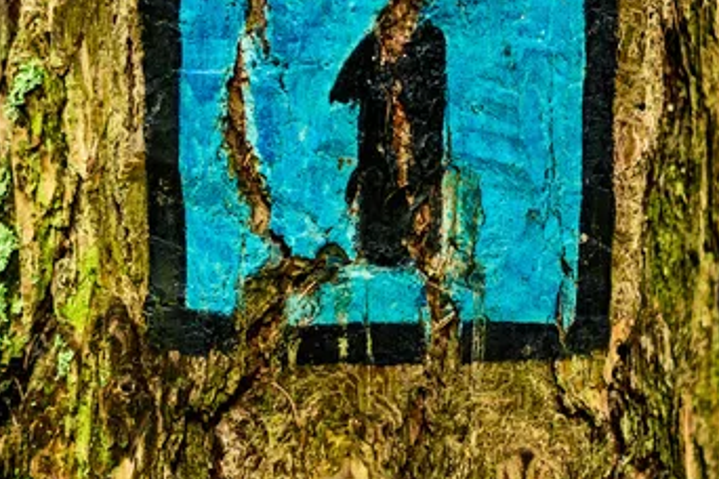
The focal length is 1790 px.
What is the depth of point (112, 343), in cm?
75.5
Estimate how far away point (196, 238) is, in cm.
74.4
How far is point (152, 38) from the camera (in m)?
0.74
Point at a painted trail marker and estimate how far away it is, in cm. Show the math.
Pixel: (345, 154)
Endpoints: (148, 108), (610, 183)
Span in the image = √((610 − 148)² + (183 − 108)²) = 468 px
Physical span ≈ 19.5 cm
Distance from the camera = focal length × physical span / span in the image = 1790 × 19.5 / 468 = 74.6 cm
